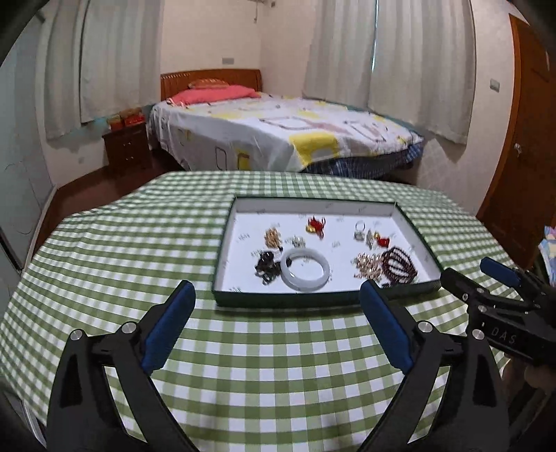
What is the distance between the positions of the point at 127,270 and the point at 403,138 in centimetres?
156.6

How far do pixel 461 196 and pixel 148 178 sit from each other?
271.1 cm

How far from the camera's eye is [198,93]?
1717 mm

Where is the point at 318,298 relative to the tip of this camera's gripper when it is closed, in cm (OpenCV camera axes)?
(4.7, 4.9, 10.2)

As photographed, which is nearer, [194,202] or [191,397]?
[191,397]

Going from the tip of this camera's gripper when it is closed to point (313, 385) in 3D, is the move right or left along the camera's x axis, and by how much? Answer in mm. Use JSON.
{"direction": "right", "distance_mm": 36}

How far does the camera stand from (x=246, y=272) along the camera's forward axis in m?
0.290

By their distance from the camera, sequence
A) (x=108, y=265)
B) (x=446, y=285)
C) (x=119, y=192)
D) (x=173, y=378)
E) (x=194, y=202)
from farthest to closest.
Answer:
1. (x=119, y=192)
2. (x=194, y=202)
3. (x=108, y=265)
4. (x=173, y=378)
5. (x=446, y=285)

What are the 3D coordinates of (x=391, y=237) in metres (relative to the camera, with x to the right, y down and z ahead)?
(0.213, 0.025, 0.363)

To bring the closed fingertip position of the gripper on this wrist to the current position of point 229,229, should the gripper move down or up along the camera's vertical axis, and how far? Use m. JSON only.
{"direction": "up", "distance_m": 0.027}

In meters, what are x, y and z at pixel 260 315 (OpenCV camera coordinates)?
(-0.021, 0.108, 0.239)

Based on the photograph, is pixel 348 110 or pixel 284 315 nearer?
pixel 284 315

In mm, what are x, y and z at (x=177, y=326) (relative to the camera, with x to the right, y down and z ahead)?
(-48, 49, 86)

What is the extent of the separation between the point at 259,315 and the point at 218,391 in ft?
0.346

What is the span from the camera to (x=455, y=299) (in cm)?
24.5

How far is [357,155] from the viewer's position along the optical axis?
0.835 m

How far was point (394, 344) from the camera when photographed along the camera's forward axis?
70 millimetres

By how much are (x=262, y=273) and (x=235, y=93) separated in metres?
2.188

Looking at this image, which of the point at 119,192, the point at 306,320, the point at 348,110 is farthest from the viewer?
the point at 348,110

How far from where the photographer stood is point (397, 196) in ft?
1.764

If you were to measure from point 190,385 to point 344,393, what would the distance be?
0.515 feet

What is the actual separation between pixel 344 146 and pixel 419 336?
787 mm

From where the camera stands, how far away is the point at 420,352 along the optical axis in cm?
5.4

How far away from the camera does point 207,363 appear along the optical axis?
183 mm

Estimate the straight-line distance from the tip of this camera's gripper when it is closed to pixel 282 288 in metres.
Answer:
0.149

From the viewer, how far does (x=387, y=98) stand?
4.619ft
